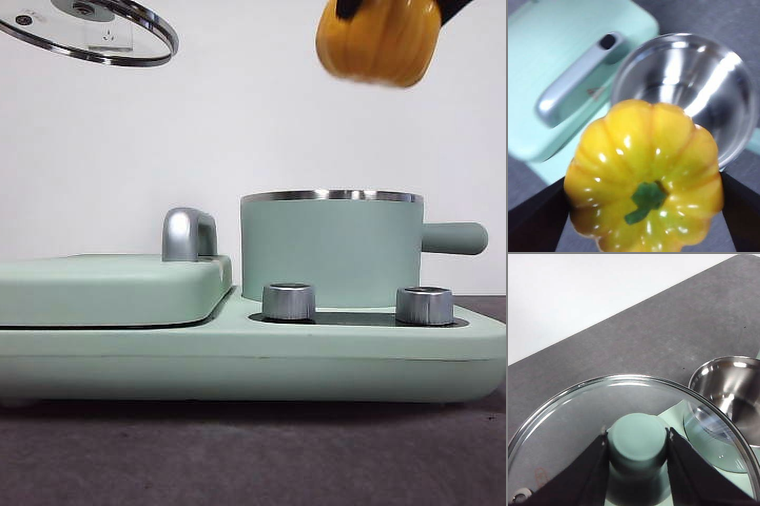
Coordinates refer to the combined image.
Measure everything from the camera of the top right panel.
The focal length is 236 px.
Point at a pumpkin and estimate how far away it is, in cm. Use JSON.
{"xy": [643, 178], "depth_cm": 10.6}
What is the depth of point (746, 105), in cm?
25.1
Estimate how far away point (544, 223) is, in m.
0.092
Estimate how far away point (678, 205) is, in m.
0.107
